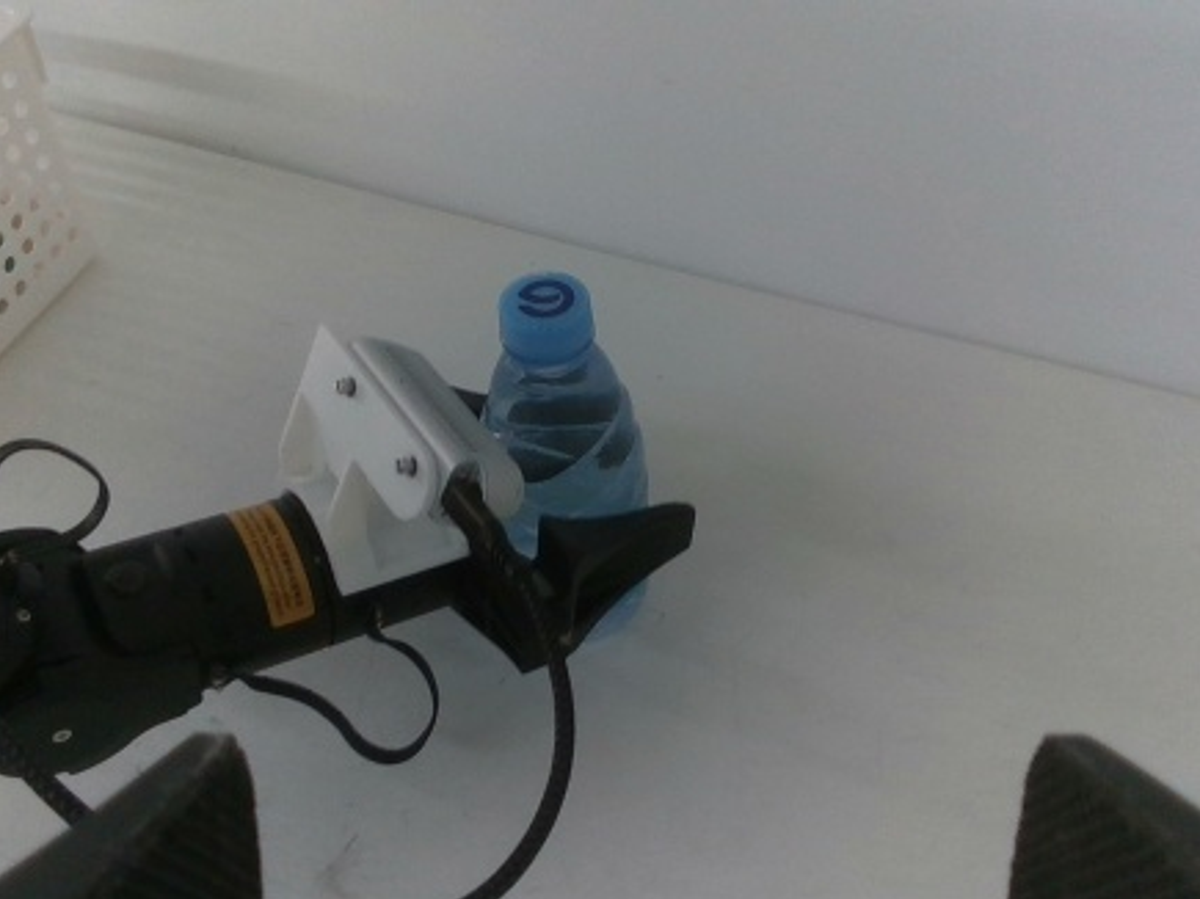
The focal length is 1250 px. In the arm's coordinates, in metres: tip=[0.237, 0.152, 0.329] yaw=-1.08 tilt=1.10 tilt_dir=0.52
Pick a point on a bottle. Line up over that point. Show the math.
Bottle: pixel (566, 415)
Spot straight below the gripper: below the image
Offset right in the image ≈ -0.019 m
Offset up in the image ≈ 0.251 m
Image right, in the arm's axes = (cos(yaw), sin(yaw)) = (cos(-1.08), sin(-1.08)) = (0.471, -0.882)
Image up, in the arm's axes = (-sin(yaw), cos(yaw)) = (0.882, 0.471)
Move = offset right * image right + offset up * image up = -0.019 * (0.471, -0.882) + 0.251 * (0.882, 0.471) = (0.212, 0.135) m
Goal = tip + move = (0.237, 0.152) + (0.212, 0.135) = (0.449, 0.287) m
Length of the move = sqrt(0.212^2 + 0.135^2) = 0.251 m
Lined up before the move (within 0.02 m)? 0.251 >= 0.02, so no
